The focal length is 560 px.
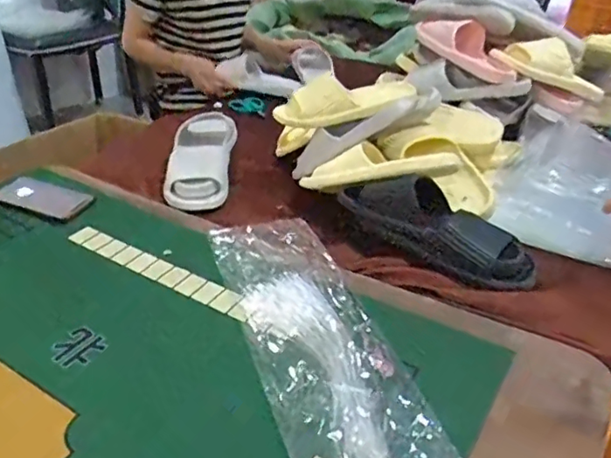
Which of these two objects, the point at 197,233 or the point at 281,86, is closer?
the point at 197,233

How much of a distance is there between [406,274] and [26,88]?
2280 mm

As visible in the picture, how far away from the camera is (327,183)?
91.0cm

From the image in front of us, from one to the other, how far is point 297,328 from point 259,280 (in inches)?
4.38

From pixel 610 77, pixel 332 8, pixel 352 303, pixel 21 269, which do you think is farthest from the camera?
pixel 332 8

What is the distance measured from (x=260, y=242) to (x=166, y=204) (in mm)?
230

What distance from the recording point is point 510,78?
3.445 ft

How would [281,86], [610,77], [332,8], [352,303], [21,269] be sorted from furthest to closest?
[332,8] > [281,86] > [610,77] > [21,269] > [352,303]

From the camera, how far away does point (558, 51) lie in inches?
44.83

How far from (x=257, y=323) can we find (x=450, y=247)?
11.33 inches

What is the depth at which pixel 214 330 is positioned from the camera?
67.8 cm

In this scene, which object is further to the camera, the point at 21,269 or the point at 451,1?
the point at 451,1

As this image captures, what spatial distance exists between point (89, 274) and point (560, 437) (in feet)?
2.046

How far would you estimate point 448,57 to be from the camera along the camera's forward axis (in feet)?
3.673

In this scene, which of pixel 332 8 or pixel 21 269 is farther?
pixel 332 8

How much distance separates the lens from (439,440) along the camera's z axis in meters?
0.539

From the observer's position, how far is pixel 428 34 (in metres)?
1.120

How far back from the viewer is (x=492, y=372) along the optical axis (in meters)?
0.625

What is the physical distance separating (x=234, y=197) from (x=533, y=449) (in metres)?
0.638

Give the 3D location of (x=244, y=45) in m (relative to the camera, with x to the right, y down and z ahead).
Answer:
(-0.190, -0.570, 1.747)

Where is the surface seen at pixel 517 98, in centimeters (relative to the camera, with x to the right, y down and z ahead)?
(42.5, -26.2, 112.4)

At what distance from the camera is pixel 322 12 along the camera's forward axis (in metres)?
2.461

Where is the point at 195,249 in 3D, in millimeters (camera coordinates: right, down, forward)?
(-162, 30, 823)
